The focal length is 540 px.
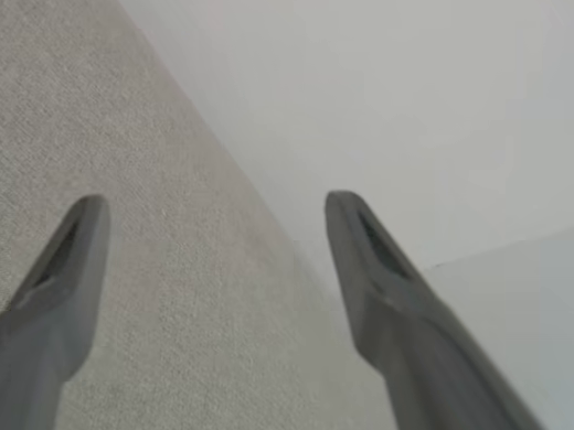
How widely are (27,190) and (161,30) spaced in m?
0.40

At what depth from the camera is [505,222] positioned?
81.6 centimetres

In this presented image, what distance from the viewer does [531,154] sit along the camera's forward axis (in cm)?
72.4

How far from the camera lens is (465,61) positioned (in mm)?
616

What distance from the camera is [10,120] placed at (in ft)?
0.72

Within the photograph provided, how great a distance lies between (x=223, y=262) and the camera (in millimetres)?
363

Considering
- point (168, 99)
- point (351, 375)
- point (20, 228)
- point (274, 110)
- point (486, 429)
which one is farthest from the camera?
point (274, 110)

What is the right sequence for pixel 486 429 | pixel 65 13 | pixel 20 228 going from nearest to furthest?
1. pixel 486 429
2. pixel 20 228
3. pixel 65 13

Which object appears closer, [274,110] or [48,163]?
[48,163]

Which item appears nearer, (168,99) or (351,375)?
(168,99)

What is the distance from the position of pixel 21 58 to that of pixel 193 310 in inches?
6.38

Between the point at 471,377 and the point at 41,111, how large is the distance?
0.747ft

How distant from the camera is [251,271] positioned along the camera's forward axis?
0.40 metres

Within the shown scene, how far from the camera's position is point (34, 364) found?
7.4 centimetres

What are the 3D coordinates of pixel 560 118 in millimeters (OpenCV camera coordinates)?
(327, -117, 682)

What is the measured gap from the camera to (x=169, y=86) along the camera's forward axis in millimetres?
394

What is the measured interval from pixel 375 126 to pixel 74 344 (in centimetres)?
62.7

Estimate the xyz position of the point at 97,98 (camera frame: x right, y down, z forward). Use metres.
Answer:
(-0.106, -0.064, 0.289)

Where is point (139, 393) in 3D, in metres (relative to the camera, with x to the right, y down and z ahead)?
(-0.066, 0.079, 0.251)

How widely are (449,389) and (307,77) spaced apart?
22.97 inches

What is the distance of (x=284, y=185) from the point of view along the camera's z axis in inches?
29.76

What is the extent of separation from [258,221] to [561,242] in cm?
58.2

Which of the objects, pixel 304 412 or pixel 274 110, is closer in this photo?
pixel 304 412
